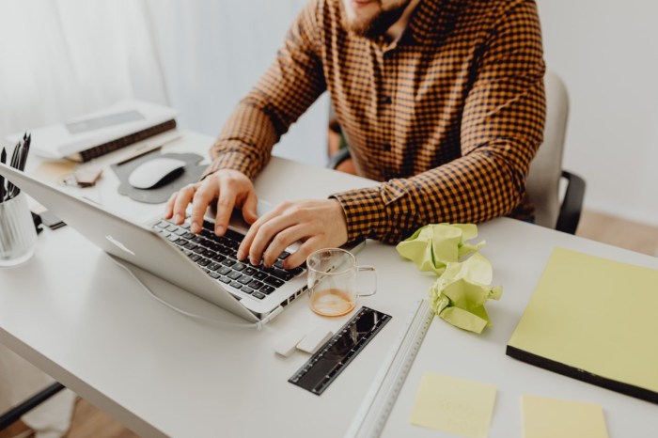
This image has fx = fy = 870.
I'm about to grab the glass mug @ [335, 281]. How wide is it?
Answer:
Around 3.2 inches
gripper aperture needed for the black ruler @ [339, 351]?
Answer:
Around 1.3 inches
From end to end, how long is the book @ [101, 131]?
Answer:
Around 11.1 inches
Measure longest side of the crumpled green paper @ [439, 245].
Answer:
Around 4.1 inches
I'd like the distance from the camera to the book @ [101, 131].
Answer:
Around 56.6 inches
